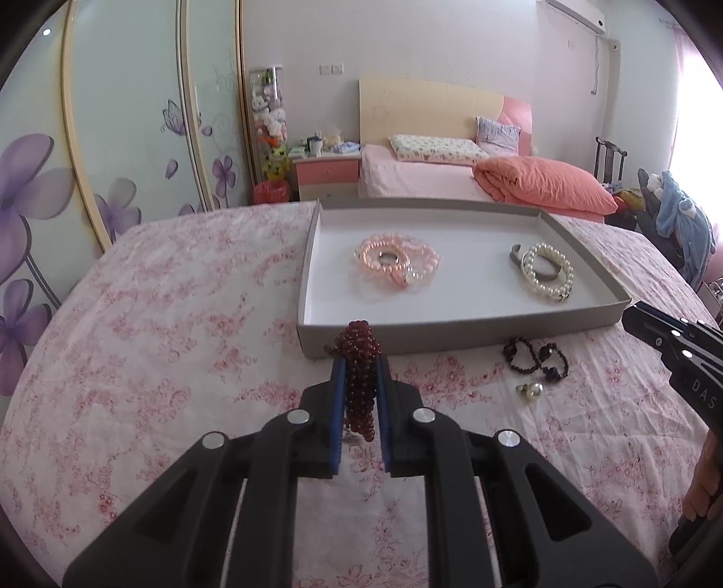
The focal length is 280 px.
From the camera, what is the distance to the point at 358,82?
163.9 cm

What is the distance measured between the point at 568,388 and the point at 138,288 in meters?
0.45

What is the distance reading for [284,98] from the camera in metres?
1.67

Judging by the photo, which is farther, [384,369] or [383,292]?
[383,292]

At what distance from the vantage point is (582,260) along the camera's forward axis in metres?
0.26

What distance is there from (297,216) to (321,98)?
192.8 centimetres

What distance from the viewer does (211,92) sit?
113.7 cm

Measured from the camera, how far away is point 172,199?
3.339ft

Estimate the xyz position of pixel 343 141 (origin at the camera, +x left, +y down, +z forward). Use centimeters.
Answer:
(13.5, -119.1, 191.7)

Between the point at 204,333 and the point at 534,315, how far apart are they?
263 millimetres

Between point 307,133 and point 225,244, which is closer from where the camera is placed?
point 225,244

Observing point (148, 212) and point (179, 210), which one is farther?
point (179, 210)

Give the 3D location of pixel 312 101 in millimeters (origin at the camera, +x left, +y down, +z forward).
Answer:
(362, -1464, 1716)

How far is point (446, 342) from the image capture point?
0.19 m

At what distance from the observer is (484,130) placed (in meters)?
1.73

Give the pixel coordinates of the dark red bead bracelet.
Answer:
(359, 362)

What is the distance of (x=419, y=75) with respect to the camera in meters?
1.60

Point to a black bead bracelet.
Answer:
[536, 358]

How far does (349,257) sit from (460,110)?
2.16 meters
